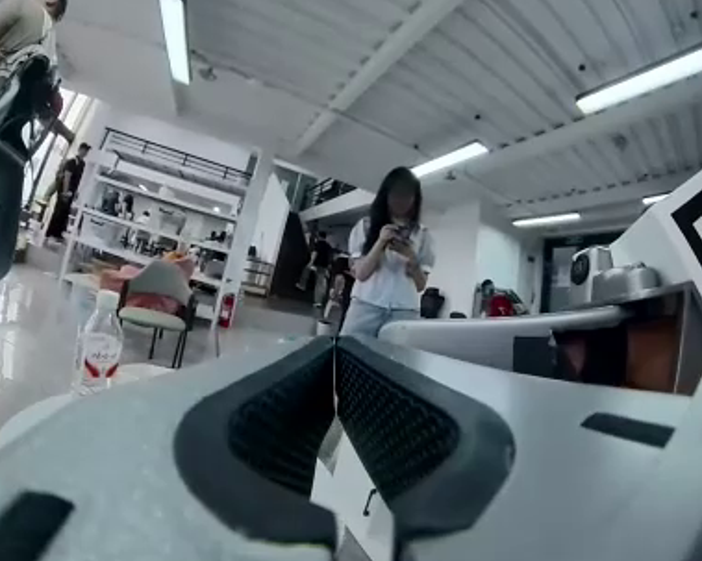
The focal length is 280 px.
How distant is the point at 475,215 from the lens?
15.376ft

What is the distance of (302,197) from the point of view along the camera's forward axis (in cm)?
552.4

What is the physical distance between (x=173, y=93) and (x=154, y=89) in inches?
20.77

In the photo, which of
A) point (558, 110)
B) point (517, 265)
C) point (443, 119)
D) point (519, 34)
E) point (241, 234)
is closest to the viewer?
point (519, 34)

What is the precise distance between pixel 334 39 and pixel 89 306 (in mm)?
3570

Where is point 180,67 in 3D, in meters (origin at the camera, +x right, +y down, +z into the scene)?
(-1.594, -1.879, 1.795)

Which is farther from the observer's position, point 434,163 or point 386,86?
point 434,163

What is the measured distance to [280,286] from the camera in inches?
212.20

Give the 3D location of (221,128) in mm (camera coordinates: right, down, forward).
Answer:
(-1975, -2212, 3503)

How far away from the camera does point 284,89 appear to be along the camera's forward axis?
2403 millimetres

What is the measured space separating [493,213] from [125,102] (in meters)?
6.557

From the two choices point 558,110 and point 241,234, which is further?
point 241,234

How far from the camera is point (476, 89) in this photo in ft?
6.884

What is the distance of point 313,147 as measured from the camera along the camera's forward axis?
3.927 metres

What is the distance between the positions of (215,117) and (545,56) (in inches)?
164.18

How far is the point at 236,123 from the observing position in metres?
3.495

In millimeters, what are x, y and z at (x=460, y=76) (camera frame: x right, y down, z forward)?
(1034, -1755, 1980)

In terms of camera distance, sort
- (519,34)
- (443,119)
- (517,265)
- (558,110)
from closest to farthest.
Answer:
1. (519,34)
2. (558,110)
3. (443,119)
4. (517,265)

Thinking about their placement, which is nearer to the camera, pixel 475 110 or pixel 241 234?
pixel 475 110

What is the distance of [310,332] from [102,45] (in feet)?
16.077

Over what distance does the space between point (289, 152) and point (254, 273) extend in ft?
8.106

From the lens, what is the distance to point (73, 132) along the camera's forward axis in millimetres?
4331

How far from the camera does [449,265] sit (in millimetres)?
5039
